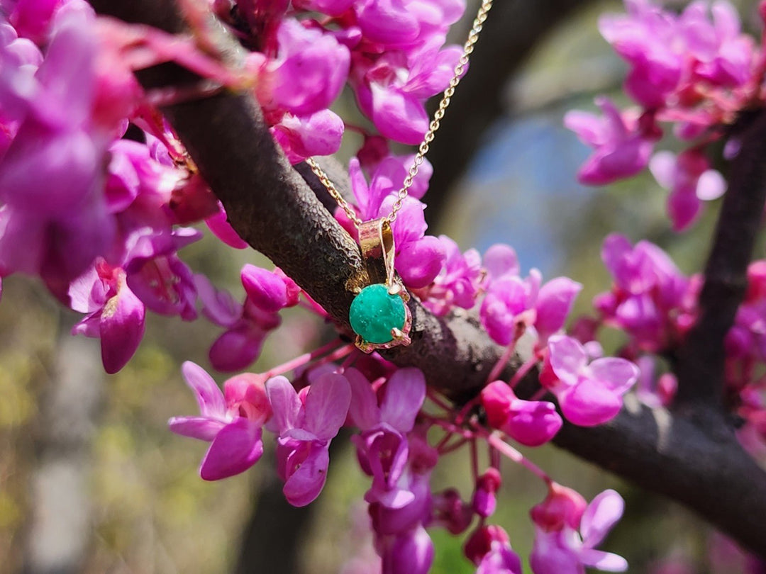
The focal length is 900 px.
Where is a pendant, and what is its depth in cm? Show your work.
Position in the image: (381, 294)
Endpoints: (376, 219), (382, 347)
Apparent size = sqrt((382 - 376)^2 + (347 - 219)^2) = 128 px
Physical size ≈ 1.2 cm
Distance = focal length * physical size / apparent size = 900 * 1.2 / 128 = 8.4 cm
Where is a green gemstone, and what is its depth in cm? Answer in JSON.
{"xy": [376, 314], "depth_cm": 8.2}
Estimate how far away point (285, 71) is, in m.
0.07
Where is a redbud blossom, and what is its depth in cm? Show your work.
Position in the image: (226, 421)
Endpoints: (198, 366), (233, 475)
Apparent size = sqrt((233 - 198)^2 + (475 - 366)^2) = 114 px
Physical size ≈ 1.2 cm
Distance = focal length * physical size / apparent size = 900 * 1.2 / 114 = 9.5 cm
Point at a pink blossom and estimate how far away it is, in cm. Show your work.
Position in the image: (386, 431)
Endpoints: (384, 504), (393, 373)
Apparent size = sqrt((393 - 384)^2 + (504 - 373)^2) = 131 px
Physical size ≈ 1.3 cm
Distance = focal length * physical size / apparent size = 900 * 1.3 / 131 = 8.9 cm
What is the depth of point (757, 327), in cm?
13.0
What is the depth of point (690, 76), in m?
0.12
